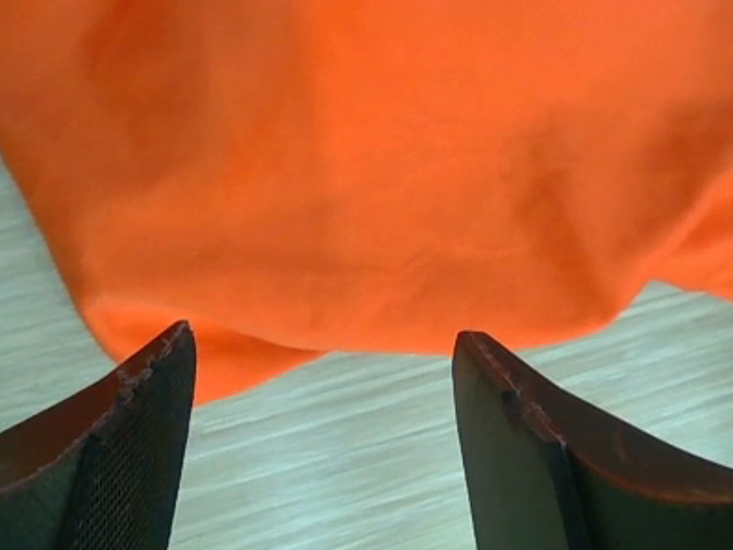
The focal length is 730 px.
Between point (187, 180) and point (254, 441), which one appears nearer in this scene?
point (187, 180)

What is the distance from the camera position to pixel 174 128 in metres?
0.21

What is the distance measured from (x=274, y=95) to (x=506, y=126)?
0.08 metres

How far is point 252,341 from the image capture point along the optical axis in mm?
255

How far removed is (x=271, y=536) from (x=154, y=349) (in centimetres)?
20.6

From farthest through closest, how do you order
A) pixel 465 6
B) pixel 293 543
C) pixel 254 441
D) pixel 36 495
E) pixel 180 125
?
pixel 293 543 > pixel 254 441 > pixel 465 6 > pixel 180 125 > pixel 36 495

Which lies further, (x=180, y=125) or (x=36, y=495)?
(x=180, y=125)

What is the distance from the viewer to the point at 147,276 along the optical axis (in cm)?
22.6

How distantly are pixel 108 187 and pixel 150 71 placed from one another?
0.120ft

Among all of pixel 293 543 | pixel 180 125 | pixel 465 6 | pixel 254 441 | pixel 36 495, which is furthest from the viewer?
pixel 293 543

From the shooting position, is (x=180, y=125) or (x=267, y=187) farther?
(x=267, y=187)

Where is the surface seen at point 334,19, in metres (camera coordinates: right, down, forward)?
(-0.010, -0.077, 0.215)

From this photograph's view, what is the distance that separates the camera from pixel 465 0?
231 millimetres

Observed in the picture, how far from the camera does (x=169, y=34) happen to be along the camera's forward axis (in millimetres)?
203

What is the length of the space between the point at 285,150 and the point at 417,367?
0.11 m

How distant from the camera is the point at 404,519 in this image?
13.05 inches

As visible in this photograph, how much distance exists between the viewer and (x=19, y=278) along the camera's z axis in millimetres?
234

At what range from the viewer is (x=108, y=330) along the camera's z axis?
0.23 metres

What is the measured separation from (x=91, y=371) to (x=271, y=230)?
0.275 ft

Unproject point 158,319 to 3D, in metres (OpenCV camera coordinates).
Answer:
(-0.068, 0.014, 0.236)

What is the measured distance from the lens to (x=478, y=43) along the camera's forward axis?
0.24 metres

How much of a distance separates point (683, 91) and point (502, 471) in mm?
206

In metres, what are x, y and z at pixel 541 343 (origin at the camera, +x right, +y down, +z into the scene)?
(0.068, 0.027, 0.287)
